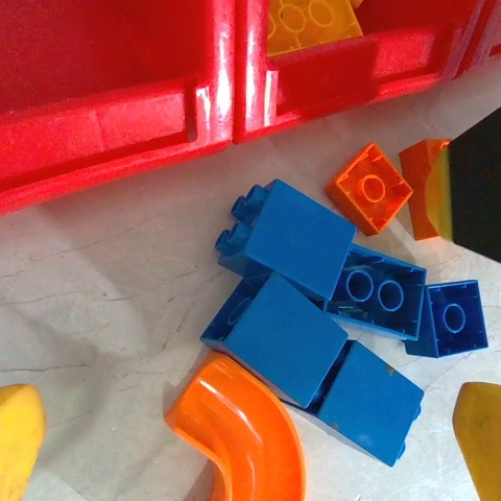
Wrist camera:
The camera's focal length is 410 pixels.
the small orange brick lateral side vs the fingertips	right
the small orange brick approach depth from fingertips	12 centimetres
